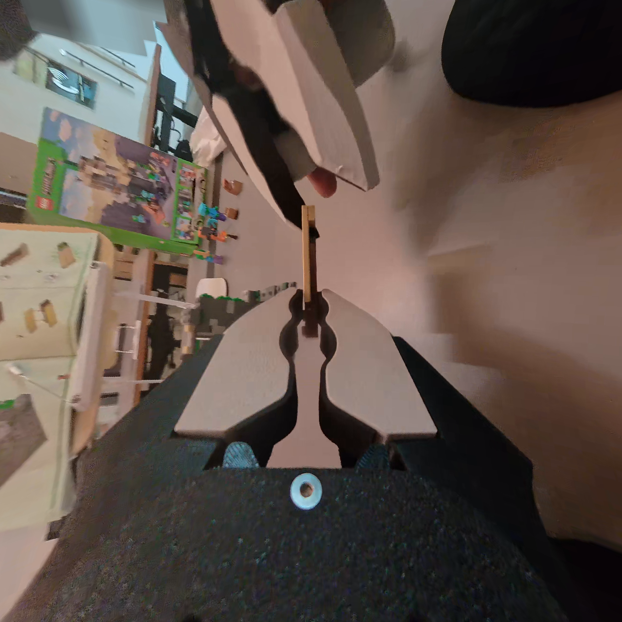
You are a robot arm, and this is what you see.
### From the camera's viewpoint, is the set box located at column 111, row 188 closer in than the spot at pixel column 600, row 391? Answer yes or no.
No

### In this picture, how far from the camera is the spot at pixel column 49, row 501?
Around 31.2 cm

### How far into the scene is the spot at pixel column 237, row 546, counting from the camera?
Around 4.2 cm

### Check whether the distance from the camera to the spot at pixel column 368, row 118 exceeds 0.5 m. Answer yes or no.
No

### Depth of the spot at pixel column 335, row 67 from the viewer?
Around 8.1 cm

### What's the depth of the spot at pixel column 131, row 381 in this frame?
Around 152.4 cm

